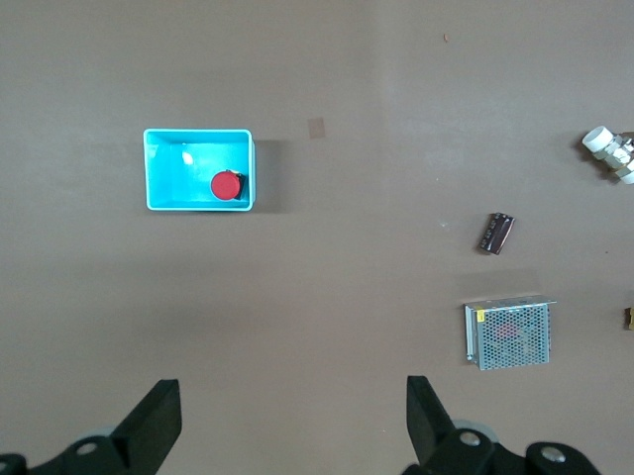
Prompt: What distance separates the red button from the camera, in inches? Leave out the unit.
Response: 20.1

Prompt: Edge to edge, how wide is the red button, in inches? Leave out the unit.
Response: 1.5

